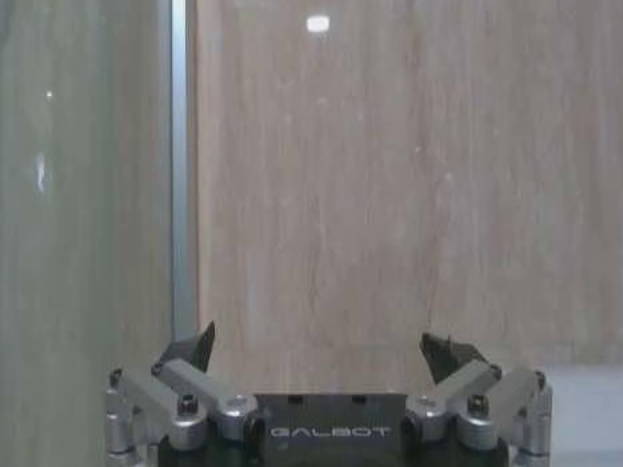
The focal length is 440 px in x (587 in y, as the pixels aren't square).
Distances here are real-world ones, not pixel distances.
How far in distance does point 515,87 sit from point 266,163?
1.310ft

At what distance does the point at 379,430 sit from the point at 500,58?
25.60 inches

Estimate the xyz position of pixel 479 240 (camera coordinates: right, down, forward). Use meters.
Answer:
(0.257, 0.008, 0.655)

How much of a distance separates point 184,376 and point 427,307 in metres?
0.561

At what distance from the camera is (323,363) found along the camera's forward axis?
66.5cm

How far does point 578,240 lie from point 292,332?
444mm

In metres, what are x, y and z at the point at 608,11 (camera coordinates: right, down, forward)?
(0.460, -0.257, 0.650)

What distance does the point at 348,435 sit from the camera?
125mm

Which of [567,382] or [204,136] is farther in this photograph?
[204,136]

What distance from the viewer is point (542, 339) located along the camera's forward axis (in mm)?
645

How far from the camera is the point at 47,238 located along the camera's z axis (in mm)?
688

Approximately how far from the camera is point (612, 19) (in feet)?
2.127

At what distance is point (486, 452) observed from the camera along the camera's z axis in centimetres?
12.0

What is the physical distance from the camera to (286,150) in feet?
2.255

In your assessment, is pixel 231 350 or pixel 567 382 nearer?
pixel 567 382

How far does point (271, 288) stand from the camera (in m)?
0.678

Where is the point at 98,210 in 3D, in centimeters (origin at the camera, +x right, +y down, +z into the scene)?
(-34.5, -2.8, 68.5)

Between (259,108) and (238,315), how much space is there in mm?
252

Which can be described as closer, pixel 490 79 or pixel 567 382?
pixel 567 382

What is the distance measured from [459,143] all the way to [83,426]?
2.220 ft

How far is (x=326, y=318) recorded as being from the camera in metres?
0.669
